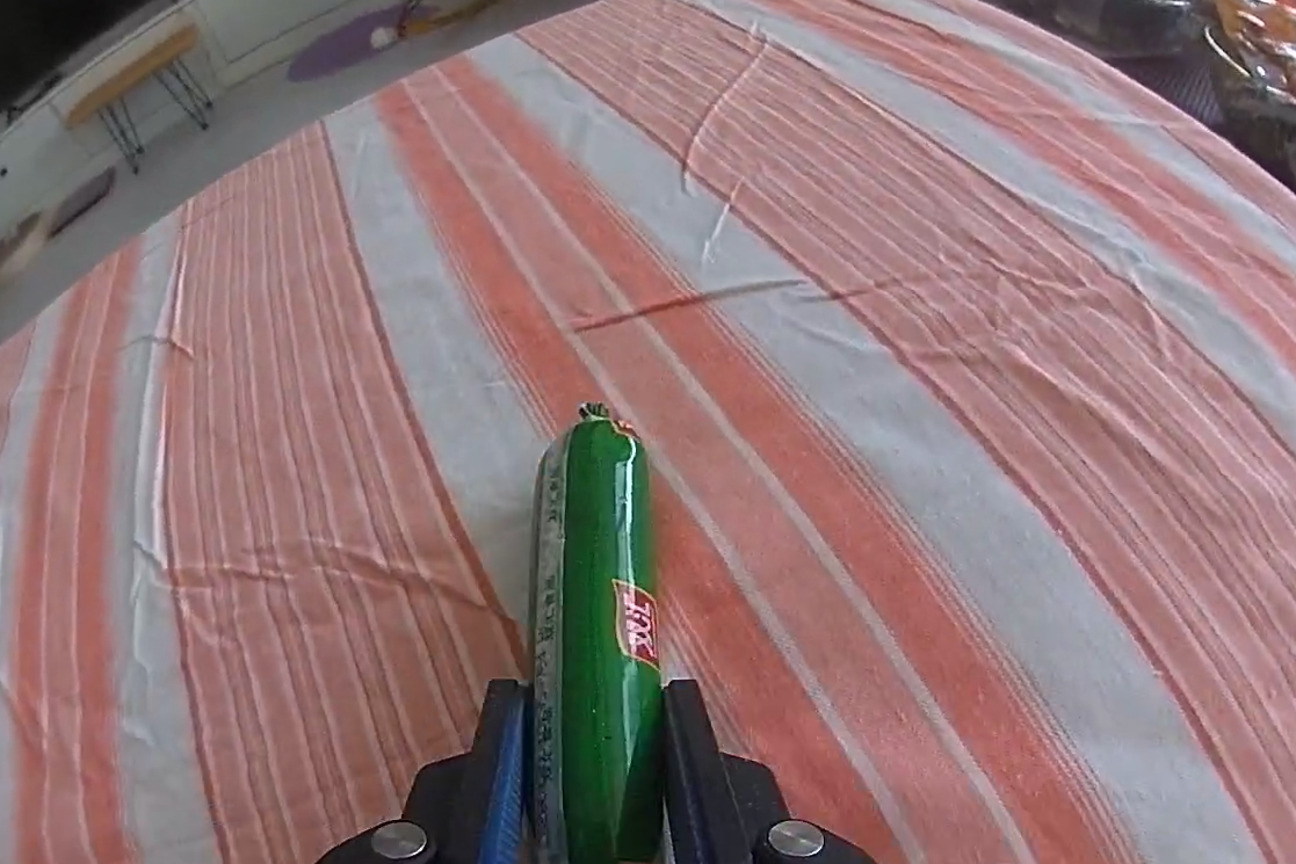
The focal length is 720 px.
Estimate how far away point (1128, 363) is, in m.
0.15
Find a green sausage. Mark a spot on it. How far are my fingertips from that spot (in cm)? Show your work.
Where the fingertips would meet: pixel (590, 717), depth ≈ 12.9 cm
Green sausage: pixel (598, 658), depth ≈ 11.2 cm
Ahead = object depth - fingertip depth = 11.2 - 12.9 = -1.7 cm
Right of the fingertips ≈ 0.1 cm
Down from the fingertips ≈ -1.5 cm
Distance = √(ahead² + right² + down²) = √((-1.7)² + 0.1² + (-1.5)²) = 2.3 cm
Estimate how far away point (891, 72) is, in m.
0.23
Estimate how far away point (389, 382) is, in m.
0.20
